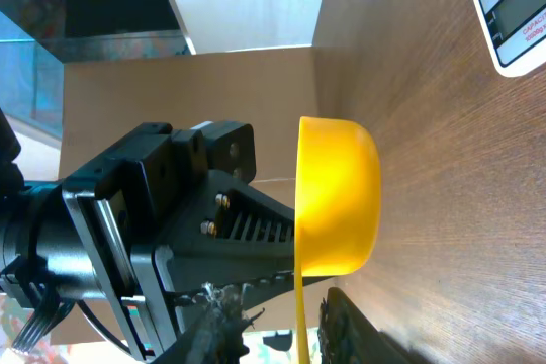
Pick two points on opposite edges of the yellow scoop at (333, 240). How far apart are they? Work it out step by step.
Actual size ≈ 2.7 cm
Endpoints: (295, 240), (374, 240)
Size in pixels = 374 - 295 = 79 px
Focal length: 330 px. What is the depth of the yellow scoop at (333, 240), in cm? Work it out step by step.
Distance = focal length · actual size / size in pixels = 330 · 2.7 / 79 = 11.3 cm
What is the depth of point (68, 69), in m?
1.01
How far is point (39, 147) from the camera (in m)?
1.66
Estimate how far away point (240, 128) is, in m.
0.21
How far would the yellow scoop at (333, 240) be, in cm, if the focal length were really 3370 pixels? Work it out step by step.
Distance = focal length · actual size / size in pixels = 3370 · 2.7 / 79 = 115.2 cm
